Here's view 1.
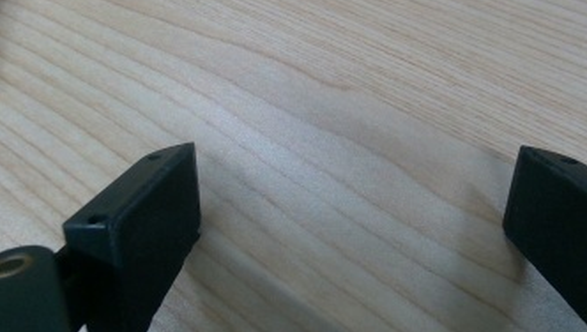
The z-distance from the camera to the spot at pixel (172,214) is seventy-eight millimetres.
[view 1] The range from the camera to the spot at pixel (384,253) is ninety-seven millimetres.
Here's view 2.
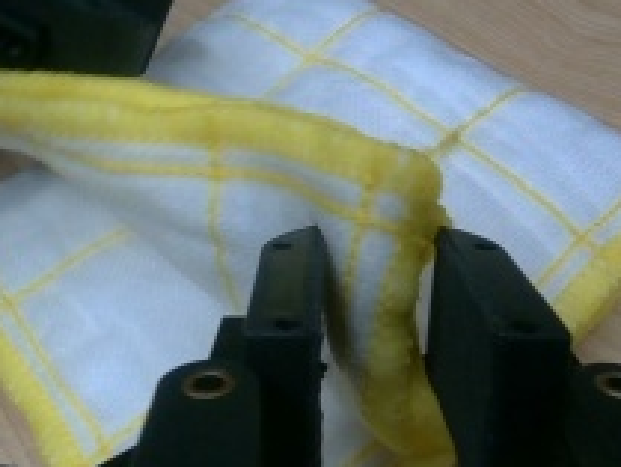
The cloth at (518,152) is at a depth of one hundred forty-one millimetres.
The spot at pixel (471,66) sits one hundred sixty-one millimetres from the camera.
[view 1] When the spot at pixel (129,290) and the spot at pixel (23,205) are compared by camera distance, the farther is the spot at pixel (23,205).
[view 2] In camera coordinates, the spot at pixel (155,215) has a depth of one hundred twenty-five millimetres.
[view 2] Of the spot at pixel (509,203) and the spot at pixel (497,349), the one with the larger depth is the spot at pixel (509,203).
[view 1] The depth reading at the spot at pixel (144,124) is one hundred seventeen millimetres.
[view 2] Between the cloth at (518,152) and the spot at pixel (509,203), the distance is fourteen millimetres.
